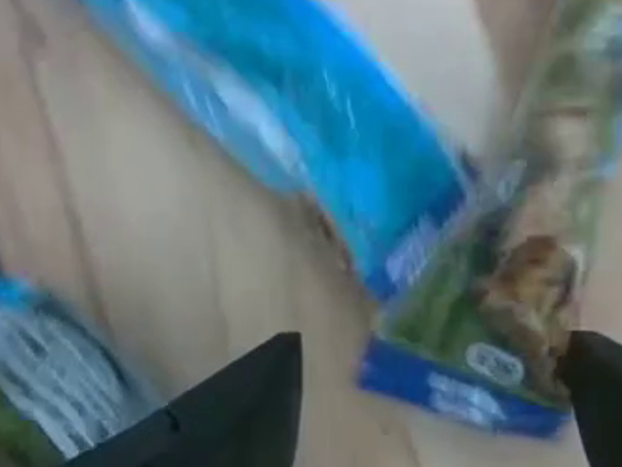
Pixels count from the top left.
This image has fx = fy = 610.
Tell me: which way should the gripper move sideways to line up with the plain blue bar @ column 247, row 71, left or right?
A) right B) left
B
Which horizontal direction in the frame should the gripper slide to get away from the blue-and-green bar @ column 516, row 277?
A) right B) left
B
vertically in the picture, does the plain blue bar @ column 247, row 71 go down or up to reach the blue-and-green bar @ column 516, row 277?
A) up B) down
B
